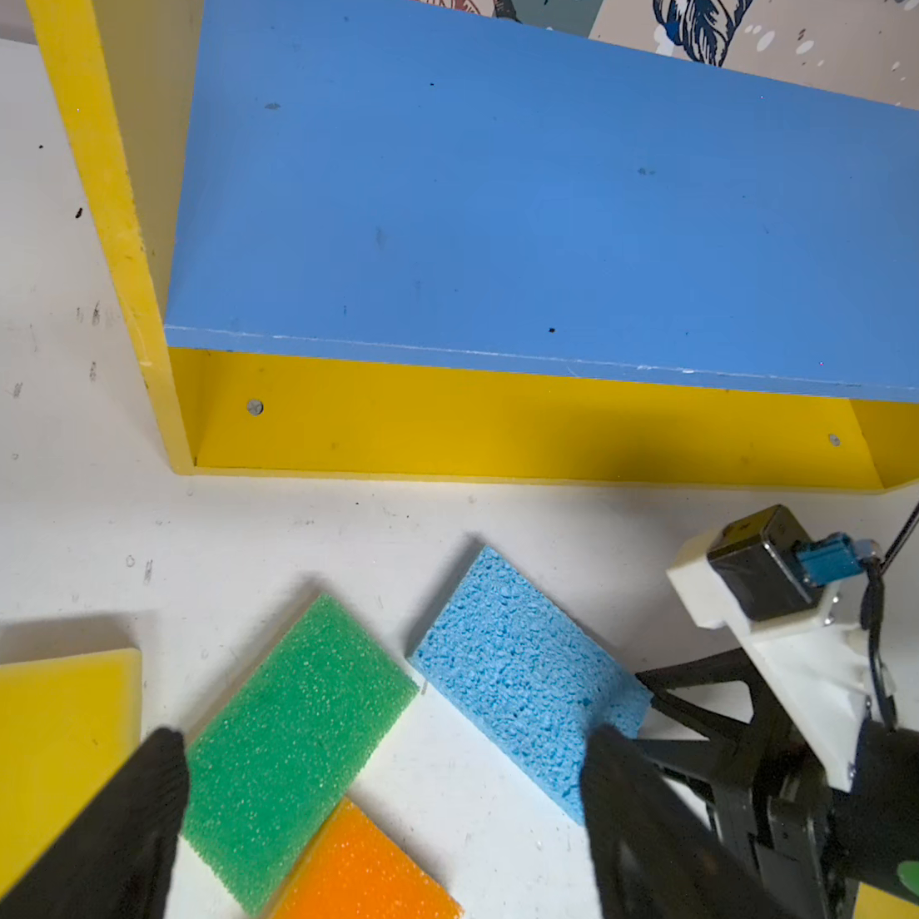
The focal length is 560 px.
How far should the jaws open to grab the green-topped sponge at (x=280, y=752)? Around 0.067 m across.
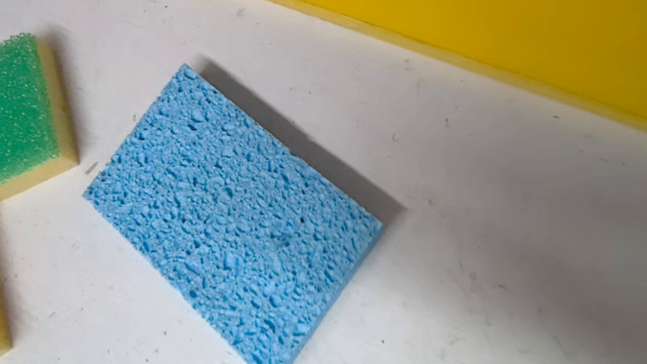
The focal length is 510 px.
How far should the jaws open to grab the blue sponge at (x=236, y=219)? Around 0.073 m across.
